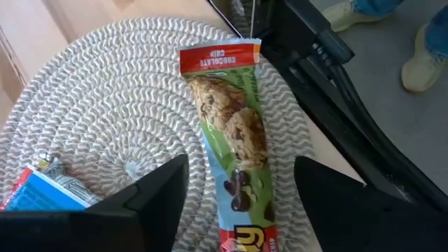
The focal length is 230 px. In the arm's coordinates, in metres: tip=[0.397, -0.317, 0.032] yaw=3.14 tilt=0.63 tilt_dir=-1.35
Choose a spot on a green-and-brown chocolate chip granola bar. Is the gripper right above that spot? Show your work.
Green-and-brown chocolate chip granola bar: pixel (234, 133)
Going straight down, the gripper lands at: (246, 167)
Error right in the image ≈ -0.005 m
Error up in the image ≈ 0.016 m
Image right, in the arm's axes = (cos(yaw), sin(yaw)) = (cos(3.14), sin(3.14)) = (-1.000, 0.002)
Image up, in the arm's axes = (-sin(yaw), cos(yaw)) = (-0.002, -1.000)
Move = error right · image right + error up · image up = -0.005 · (-1.000, 0.002) + 0.016 · (-0.002, -1.000) = (0.005, -0.016) m
Goal = tip + move = (0.397, -0.317) + (0.005, -0.016) = (0.402, -0.333) m
Distance to move = √(0.005² + (-0.016)²) = 0.017 m
Lined up (within 0.02 m)? 0.017 < 0.02, so yes
